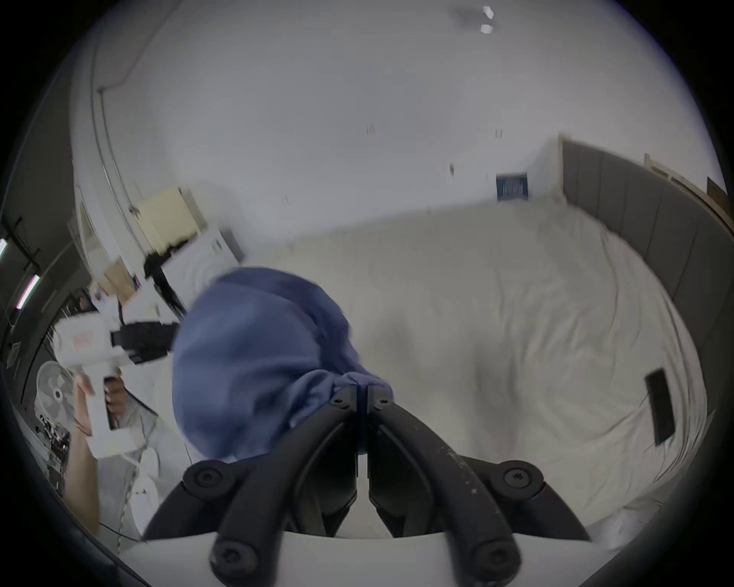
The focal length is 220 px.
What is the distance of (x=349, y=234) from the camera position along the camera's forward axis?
3.467 ft

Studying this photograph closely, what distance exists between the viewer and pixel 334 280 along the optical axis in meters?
0.757

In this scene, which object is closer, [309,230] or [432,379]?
[432,379]

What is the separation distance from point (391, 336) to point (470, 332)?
17.6cm

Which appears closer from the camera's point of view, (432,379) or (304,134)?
(432,379)

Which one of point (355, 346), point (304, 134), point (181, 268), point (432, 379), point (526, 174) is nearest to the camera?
point (432, 379)

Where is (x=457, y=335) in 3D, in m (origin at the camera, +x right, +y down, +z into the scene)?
(0.193, 0.089, 0.431)

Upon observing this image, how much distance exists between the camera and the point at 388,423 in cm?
7.2

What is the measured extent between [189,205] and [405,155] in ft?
5.938

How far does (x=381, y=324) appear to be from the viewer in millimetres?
528

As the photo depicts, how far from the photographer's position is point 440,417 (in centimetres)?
32.1

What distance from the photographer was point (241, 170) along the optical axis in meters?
1.115

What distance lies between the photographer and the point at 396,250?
780mm

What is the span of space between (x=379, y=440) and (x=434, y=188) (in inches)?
44.98

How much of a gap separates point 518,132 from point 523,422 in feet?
3.802

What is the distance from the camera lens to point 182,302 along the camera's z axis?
3.372ft

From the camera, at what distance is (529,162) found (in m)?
0.742

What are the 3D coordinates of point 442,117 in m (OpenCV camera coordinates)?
(0.345, -0.815, 0.743)

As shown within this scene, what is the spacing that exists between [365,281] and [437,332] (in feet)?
1.013

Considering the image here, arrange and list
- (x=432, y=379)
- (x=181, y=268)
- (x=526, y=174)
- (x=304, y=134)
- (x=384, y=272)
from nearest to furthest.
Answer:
(x=432, y=379)
(x=384, y=272)
(x=526, y=174)
(x=304, y=134)
(x=181, y=268)

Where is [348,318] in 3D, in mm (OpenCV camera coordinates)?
(-51, 66, 583)

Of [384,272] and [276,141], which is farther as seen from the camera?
[276,141]

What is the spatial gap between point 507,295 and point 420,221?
58.5 centimetres
